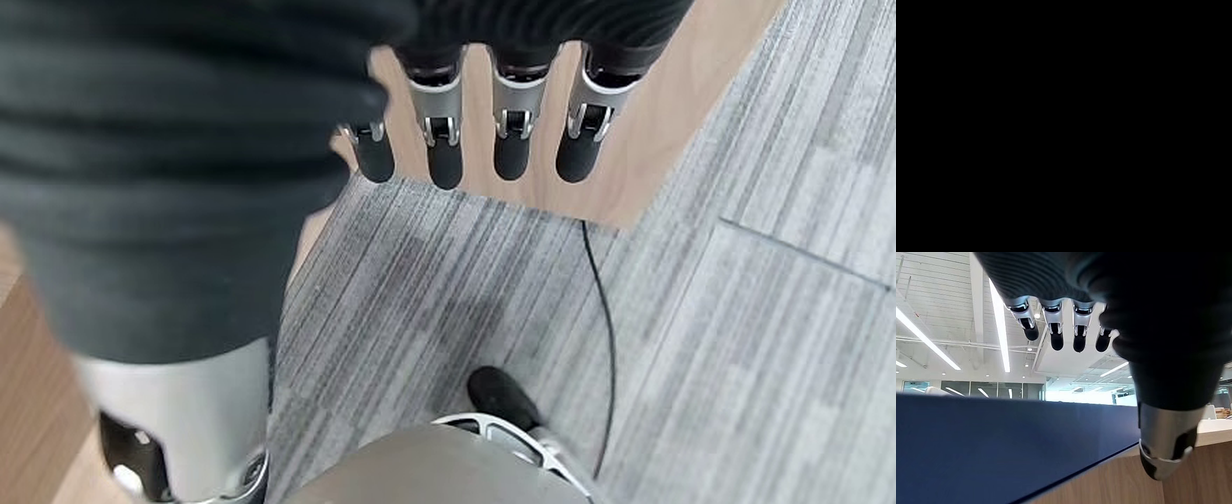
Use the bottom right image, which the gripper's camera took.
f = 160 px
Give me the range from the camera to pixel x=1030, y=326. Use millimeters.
Around 169 millimeters.
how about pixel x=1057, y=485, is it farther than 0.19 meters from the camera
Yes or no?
no
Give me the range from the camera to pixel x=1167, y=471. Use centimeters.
8.9 centimeters, roughly.
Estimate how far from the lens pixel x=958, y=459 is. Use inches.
Pixel x=958, y=459 sits about 2.4 inches away.
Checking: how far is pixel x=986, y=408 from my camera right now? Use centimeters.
Close to 7.0 centimeters.
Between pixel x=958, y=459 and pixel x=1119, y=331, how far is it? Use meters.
0.078 meters
